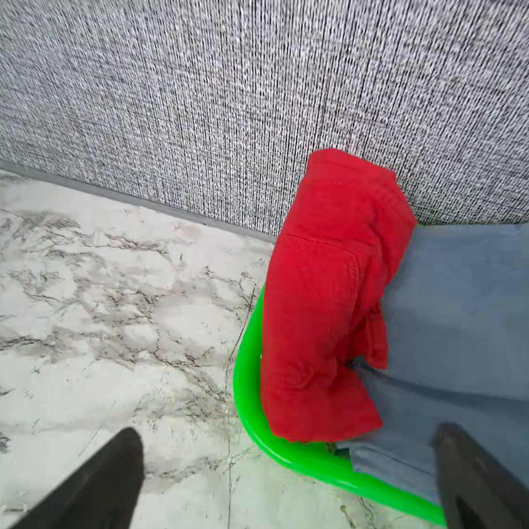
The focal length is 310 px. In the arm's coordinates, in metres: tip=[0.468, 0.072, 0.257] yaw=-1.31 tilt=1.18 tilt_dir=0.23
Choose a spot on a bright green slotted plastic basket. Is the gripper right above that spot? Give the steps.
Bright green slotted plastic basket: at (246, 386)
Where the gripper would land: (265, 524)
Error right in the image ≈ -0.023 m
Error up in the image ≈ 0.077 m
Image right, in the arm's axes = (cos(yaw), sin(yaw)) = (cos(-1.31), sin(-1.31)) = (0.258, -0.966)
Image up, in the arm's axes = (-sin(yaw), cos(yaw)) = (0.966, 0.258)
Move = error right × image right + error up × image up = -0.023 × (0.258, -0.966) + 0.077 × (0.966, 0.258) = (0.068, 0.042) m
Goal = tip + move = (0.468, 0.072) + (0.068, 0.042) = (0.536, 0.114) m
Length of the move = √(0.068² + 0.042²) = 0.080 m
Lined up (within 0.02 m)? 0.080 ≥ 0.02, so no
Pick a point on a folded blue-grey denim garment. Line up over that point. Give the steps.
Folded blue-grey denim garment: at (503, 337)
Where the gripper would land: (265, 524)
Error right in the image ≈ 0.224 m
Error up in the image ≈ 0.135 m
Image right, in the arm's axes = (cos(yaw), sin(yaw)) = (cos(-1.31), sin(-1.31)) = (0.258, -0.966)
Image up, in the arm's axes = (-sin(yaw), cos(yaw)) = (0.966, 0.258)
Move = error right × image right + error up × image up = 0.224 × (0.258, -0.966) + 0.135 × (0.966, 0.258) = (0.188, -0.182) m
Goal = tip + move = (0.468, 0.072) + (0.188, -0.182) = (0.656, -0.110) m
Length of the move = √(0.188² + (-0.182)²) = 0.262 m
Lined up before moving (within 0.02 m)? 0.262 ≥ 0.02, so no
